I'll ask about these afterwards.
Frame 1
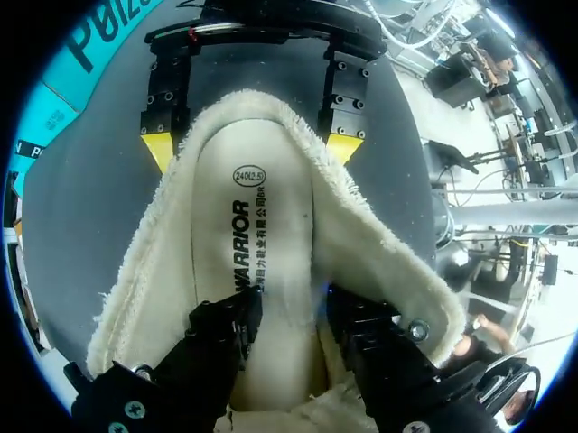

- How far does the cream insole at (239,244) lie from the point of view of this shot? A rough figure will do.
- 0.10 meters, roughly.
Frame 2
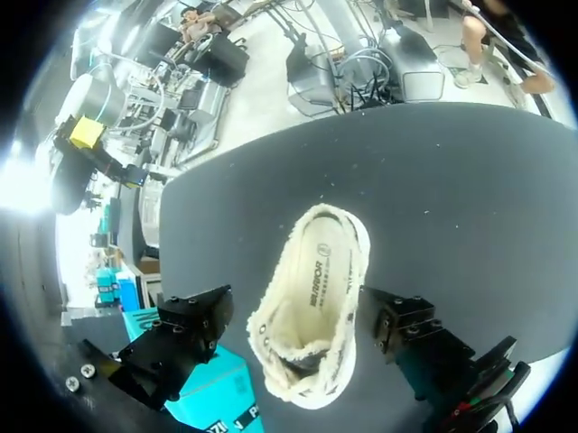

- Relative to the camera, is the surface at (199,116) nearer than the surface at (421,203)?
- Nope
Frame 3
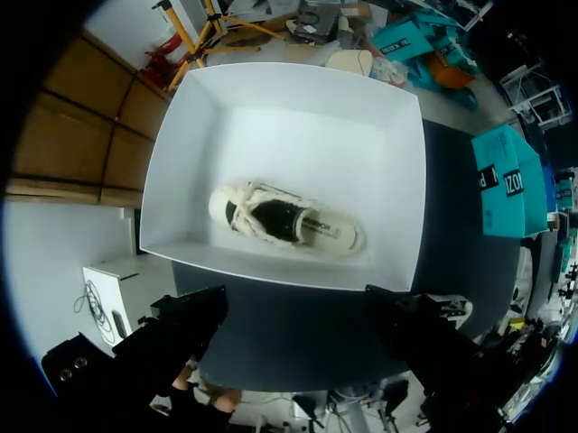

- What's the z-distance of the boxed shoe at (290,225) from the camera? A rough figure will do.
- The boxed shoe at (290,225) sits about 0.26 meters away.
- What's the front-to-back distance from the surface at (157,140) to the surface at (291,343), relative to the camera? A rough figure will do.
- Around 0.14 meters deeper.
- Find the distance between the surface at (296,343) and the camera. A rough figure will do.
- Somewhere near 0.35 meters.
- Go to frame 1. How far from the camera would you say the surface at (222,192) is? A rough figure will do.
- Roughly 0.09 meters.
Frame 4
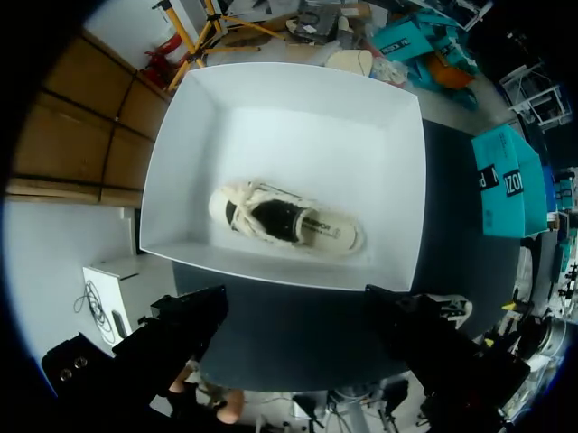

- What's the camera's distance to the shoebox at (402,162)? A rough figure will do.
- Its depth is about 0.26 meters.
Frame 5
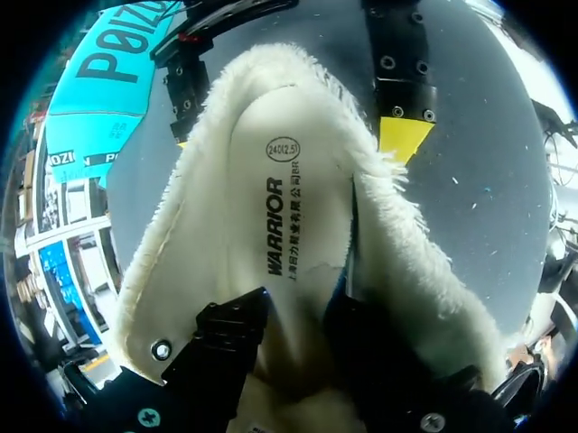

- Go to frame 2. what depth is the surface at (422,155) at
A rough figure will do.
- It's roughly 0.16 meters from the lens.
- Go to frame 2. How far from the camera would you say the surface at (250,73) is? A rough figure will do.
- Around 1.53 meters.
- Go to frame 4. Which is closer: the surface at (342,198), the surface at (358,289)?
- The surface at (358,289), it seems.
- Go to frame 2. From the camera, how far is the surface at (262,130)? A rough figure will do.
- 1.30 meters.
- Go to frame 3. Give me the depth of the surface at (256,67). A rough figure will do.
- The depth is 0.21 meters.
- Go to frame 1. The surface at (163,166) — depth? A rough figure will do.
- Depth: 0.08 meters.
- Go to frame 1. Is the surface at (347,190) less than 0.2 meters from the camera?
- Yep
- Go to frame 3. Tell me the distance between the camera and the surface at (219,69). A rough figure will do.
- It's roughly 0.22 meters from the lens.
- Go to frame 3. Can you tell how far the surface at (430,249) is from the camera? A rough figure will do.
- 0.35 meters.
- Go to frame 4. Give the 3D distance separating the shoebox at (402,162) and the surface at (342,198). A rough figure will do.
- Roughly 0.13 meters.
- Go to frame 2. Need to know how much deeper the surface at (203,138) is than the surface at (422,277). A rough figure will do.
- About 1.46 meters further away.
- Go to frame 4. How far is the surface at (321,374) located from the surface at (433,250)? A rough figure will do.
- That's roughly 0.39 meters.
